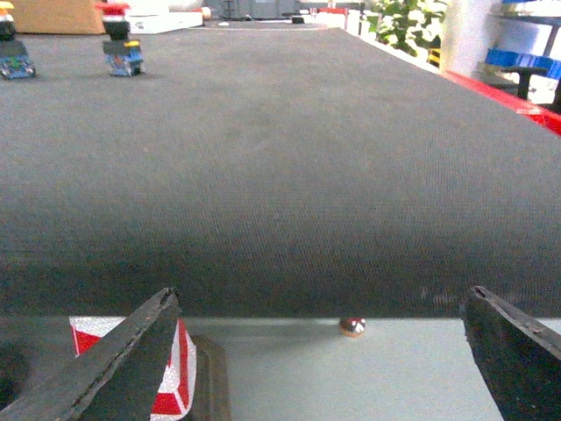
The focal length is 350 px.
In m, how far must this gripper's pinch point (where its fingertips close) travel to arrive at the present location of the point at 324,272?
0.079

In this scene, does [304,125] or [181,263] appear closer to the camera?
[181,263]

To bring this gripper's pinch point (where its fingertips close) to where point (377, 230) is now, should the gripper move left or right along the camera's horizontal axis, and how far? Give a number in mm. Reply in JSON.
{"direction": "right", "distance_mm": 38}

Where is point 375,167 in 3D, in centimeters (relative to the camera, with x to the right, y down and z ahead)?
(5.6, -3.2, 21.8)

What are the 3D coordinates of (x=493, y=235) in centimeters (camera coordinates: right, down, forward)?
(10.9, 0.9, 18.3)

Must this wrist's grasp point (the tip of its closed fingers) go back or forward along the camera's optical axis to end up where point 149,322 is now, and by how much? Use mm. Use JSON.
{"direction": "back", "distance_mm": 20}

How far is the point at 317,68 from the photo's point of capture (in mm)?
521

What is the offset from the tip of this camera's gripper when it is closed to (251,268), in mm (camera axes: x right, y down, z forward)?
(-27, 3, 79)

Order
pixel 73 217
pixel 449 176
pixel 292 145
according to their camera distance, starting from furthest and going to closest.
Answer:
pixel 292 145 > pixel 449 176 > pixel 73 217

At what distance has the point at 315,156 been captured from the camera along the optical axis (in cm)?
23.1

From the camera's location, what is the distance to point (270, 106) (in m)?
0.331

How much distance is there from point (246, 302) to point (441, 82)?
1.285 ft

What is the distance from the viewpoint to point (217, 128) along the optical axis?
275 millimetres

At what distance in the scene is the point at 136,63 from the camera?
17.04 inches

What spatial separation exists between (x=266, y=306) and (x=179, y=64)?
485 mm

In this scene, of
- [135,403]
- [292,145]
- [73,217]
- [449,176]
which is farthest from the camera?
[292,145]

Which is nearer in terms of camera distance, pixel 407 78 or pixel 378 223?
pixel 378 223

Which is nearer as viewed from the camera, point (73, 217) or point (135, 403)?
point (135, 403)

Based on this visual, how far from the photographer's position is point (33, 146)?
240 millimetres

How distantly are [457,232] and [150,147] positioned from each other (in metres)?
0.198

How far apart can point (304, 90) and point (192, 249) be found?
27.5cm

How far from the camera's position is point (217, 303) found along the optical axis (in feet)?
0.617

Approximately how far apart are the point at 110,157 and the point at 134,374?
0.608 ft

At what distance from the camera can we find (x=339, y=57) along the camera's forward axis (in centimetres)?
63.4

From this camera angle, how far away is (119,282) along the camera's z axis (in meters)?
0.182

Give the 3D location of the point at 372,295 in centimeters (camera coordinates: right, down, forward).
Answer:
(4.6, 4.1, 18.8)

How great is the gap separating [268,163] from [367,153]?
2.64 inches
